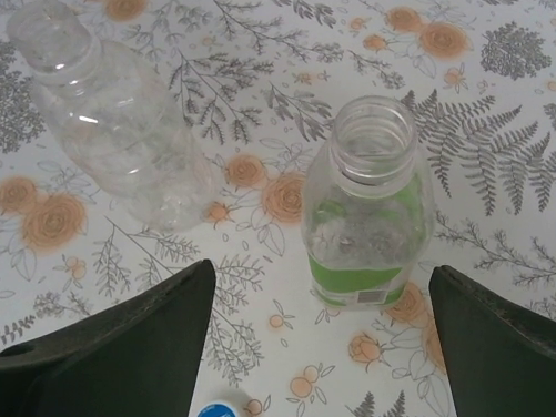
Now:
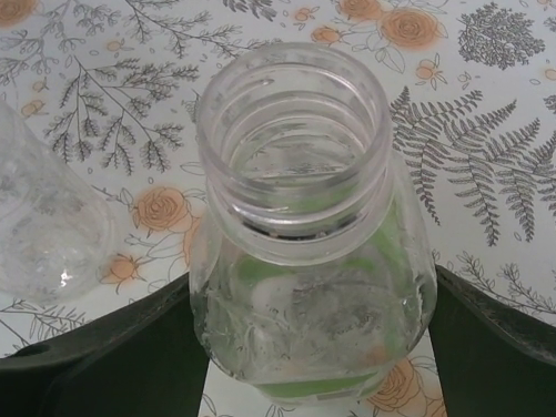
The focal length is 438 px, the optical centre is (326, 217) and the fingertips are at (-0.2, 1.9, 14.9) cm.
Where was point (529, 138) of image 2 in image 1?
[528, 136]
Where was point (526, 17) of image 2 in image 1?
[539, 36]
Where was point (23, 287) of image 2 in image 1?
[150, 219]
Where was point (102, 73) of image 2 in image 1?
[199, 64]
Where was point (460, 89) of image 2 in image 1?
[477, 94]
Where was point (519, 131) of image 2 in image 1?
[521, 130]
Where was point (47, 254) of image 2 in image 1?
[173, 197]
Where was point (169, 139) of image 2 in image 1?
[251, 119]
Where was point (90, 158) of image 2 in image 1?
[192, 129]
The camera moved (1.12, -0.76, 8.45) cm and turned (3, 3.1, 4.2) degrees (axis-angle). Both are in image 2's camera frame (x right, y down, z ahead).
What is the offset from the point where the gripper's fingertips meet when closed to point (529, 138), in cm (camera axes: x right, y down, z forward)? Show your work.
Same point in image 1: (528, 136)
Lens distortion: small
With the camera's turn undone = (528, 136) rotated by (-3, -3.1, -4.2) degrees = (493, 148)
Disparity in x = 493 - 529 = -36 px
Pixels from centre = 493 - 326 = 167 px
Depth = (focal length * move right - pixels from centre * move ahead) / disparity = (438 * 1.12 - 167 * 8.45) / (-36) = (490.56 - 1411.15) / (-36) = -920.59 / (-36) = 25.6 cm
Right of the camera ≈ 12.0 cm
Down from the camera ≈ -4.7 cm
From the fingertips = (right, down, depth) - fingertips = (12.0, -4.7, 25.6) - (-0.2, 1.9, 14.9) = (12.2, -6.6, 10.7) cm
If I closed now, would that point be between the fingertips? no
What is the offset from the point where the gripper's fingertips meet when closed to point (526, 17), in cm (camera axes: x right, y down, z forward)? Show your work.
Same point in image 1: (539, 36)
Lens distortion: small
With the camera's turn undone = (539, 36) rotated by (-3, -3.1, -4.2) degrees = (494, 53)
Disparity in y = 53 - 17 = 36 px
Pixels from centre = 53 - 217 = -164 px
Depth = (focal length * move down - pixels from centre * move ahead) / disparity = (438 * (-0.76) - (-164) * 8.45) / 36 = (-332.88 - (-1385.8)) / 36 = 1052.92 / 36 = 29.2 cm
Right of the camera ≈ 13.5 cm
Down from the camera ≈ -13.5 cm
From the fingertips = (right, down, depth) - fingertips = (13.5, -13.5, 29.2) - (-0.2, 1.9, 14.9) = (13.7, -15.4, 14.3) cm
If I closed now, would that point be between the fingertips? no
